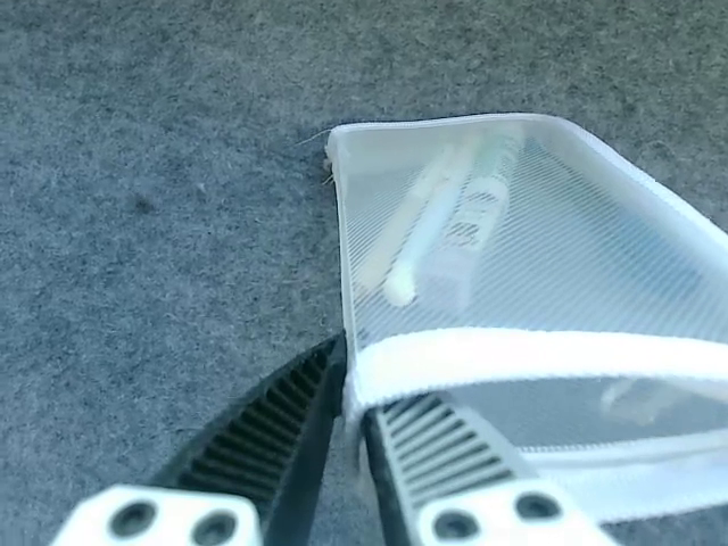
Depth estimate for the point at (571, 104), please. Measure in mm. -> The depth is 286mm.
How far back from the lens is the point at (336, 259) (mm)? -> Estimated at 274mm.
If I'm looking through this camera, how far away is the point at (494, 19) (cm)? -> Its depth is about 29.9cm.
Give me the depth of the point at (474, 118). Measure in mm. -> The camera is 282mm from the point at (474, 118).
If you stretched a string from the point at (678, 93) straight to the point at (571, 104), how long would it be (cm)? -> Around 5.9cm, point to point.
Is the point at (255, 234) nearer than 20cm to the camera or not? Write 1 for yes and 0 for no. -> 0
